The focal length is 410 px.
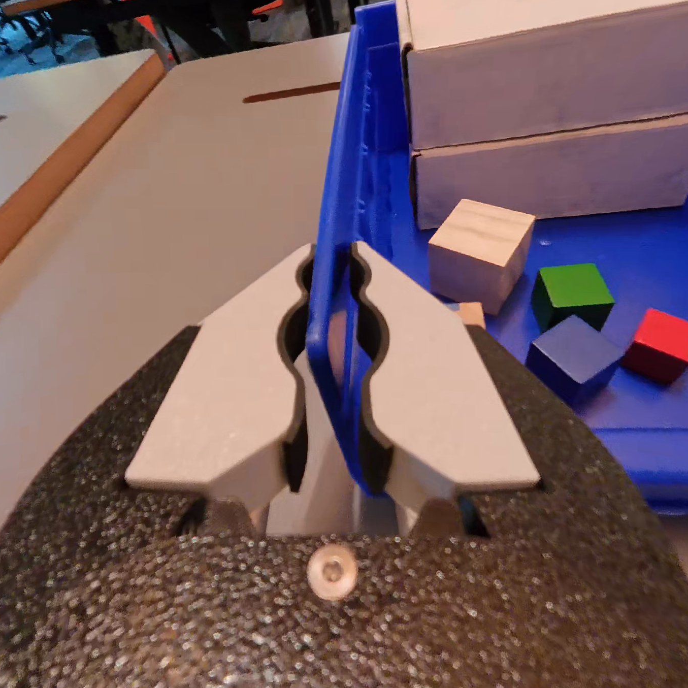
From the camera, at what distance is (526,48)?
0.592ft

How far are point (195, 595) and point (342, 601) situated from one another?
0.017 metres

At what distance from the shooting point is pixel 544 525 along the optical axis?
0.208 feet

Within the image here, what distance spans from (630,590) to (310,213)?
28.4 centimetres

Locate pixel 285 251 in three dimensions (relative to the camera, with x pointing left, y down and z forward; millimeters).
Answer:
(42, -68, 281)

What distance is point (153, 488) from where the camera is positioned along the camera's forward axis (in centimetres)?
6.6

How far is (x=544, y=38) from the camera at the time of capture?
0.579 feet

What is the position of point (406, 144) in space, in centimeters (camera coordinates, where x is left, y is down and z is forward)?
(-4.9, -16.2, 30.9)

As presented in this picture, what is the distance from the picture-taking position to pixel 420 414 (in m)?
0.078

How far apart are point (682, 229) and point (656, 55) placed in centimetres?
9.7

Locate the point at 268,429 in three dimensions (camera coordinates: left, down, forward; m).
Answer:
(0.014, 0.014, 0.074)

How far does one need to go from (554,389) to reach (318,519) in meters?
0.116

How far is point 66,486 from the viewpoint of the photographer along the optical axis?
0.214 ft

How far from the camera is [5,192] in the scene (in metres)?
0.355

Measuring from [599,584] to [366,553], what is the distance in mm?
30

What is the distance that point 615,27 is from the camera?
0.561ft

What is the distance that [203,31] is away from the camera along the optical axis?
1745mm
